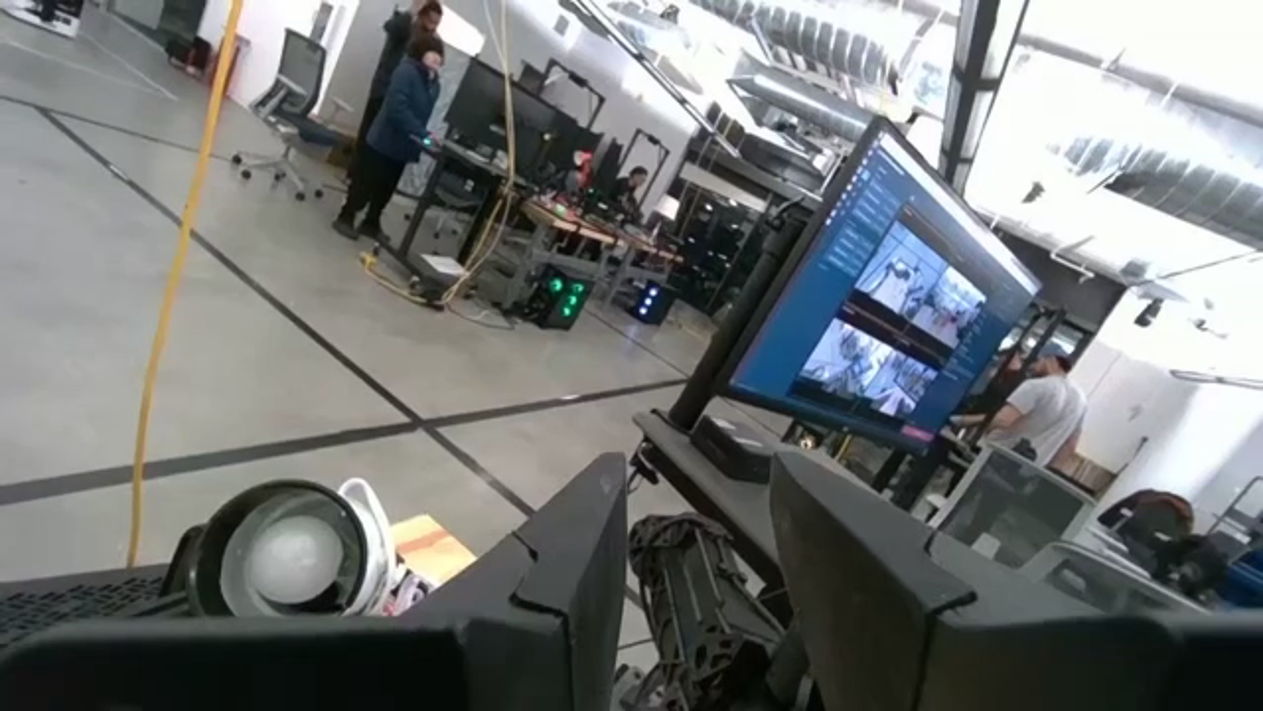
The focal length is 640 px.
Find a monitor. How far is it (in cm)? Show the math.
Location: (900, 293)
Opposite edges: (813, 419), (959, 201)
Apparent size = sqrt((959 - 813)^2 + (419 - 201)^2) = 262 px
Physical size ≈ 39.4 cm
Depth = focal length * physical size / apparent size = 640 * 39.4 / 262 = 96.2 cm
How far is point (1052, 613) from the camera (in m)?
0.056
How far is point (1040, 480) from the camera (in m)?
2.428
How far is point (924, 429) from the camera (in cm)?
127.1
